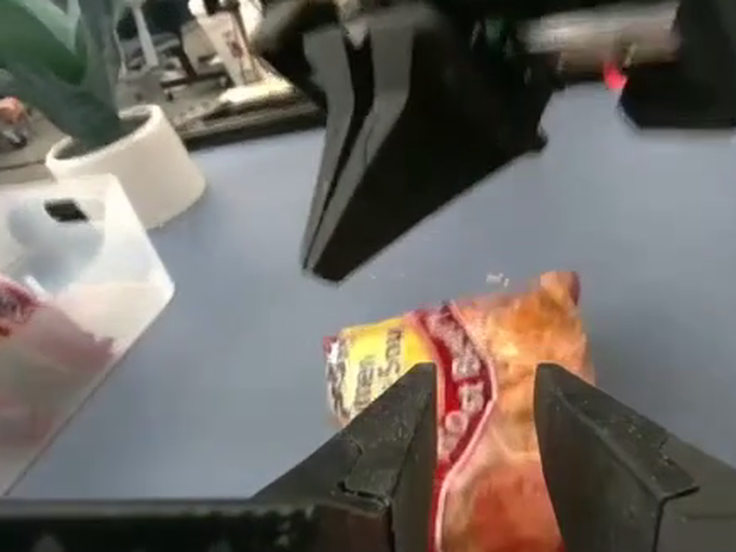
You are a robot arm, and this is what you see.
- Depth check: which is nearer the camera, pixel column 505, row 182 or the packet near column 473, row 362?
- the packet near column 473, row 362
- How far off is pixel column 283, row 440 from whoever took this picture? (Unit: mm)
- 249 millimetres
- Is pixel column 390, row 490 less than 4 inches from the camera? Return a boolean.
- true
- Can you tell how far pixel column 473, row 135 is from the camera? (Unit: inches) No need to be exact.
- 6 inches
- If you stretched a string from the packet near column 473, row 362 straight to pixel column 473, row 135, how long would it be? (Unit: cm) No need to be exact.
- 7 centimetres
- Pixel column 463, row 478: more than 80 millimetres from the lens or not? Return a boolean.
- true
